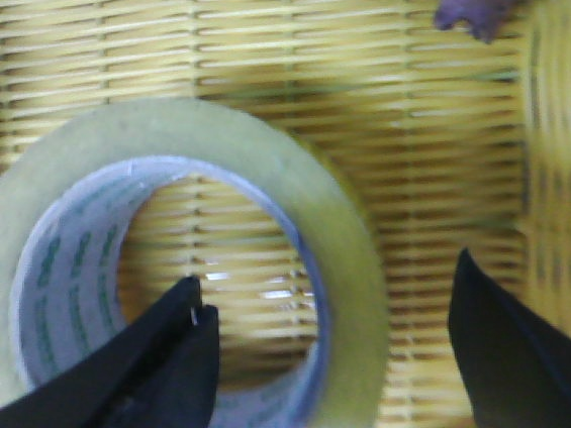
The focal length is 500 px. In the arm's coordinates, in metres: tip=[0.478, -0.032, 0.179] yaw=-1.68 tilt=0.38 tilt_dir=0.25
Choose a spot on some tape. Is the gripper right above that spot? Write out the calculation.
Tape: at (73, 193)
Spot straight below the gripper: (333, 310)
Offset right in the picture ≈ -0.063 m
Offset up in the picture ≈ 0.028 m
Picture right, in the arm's axes = (cos(yaw), sin(yaw)) = (cos(-1.68), sin(-1.68)) = (-0.109, -0.994)
Picture up, in the arm's axes = (-sin(yaw), cos(yaw)) = (0.994, -0.109)
Move = offset right × picture right + offset up × picture up = -0.063 × (-0.109, -0.994) + 0.028 × (0.994, -0.109) = (0.035, 0.060) m
Target = tip + move = (0.478, -0.032) + (0.035, 0.060) = (0.513, 0.028) m
Distance to move = √(0.035² + 0.060²) = 0.069 m
Lined up (within 0.02 m)? 0.069 ≥ 0.02, so no
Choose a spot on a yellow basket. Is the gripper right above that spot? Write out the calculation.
Yellow basket: at (501, 149)
Spot straight below the gripper: (333, 310)
Offset right in the picture ≈ 0.048 m
Offset up in the picture ≈ 0.038 m
Picture right, in the arm's axes = (cos(yaw), sin(yaw)) = (cos(-1.68), sin(-1.68)) = (-0.109, -0.994)
Picture up, in the arm's axes = (-sin(yaw), cos(yaw)) = (0.994, -0.109)
Move = offset right × picture right + offset up × picture up = 0.048 × (-0.109, -0.994) + 0.038 × (0.994, -0.109) = (0.033, -0.052) m
Target = tip + move = (0.478, -0.032) + (0.033, -0.052) = (0.511, -0.084) m
Distance to move = √(0.033² + (-0.052)²) = 0.062 m
Lined up (within 0.02 m)? 0.062 ≥ 0.02, so no
